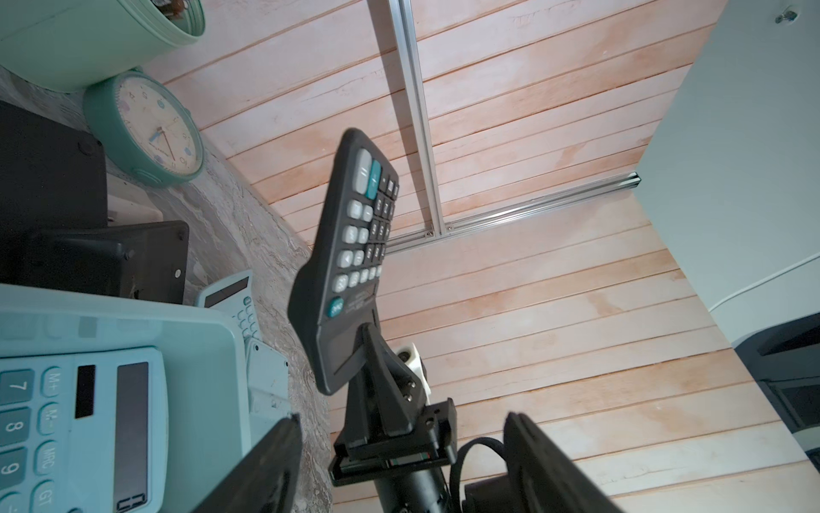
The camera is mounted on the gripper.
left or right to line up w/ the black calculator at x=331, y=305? Left.
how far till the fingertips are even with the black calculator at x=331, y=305 Approx. 2.6 inches.
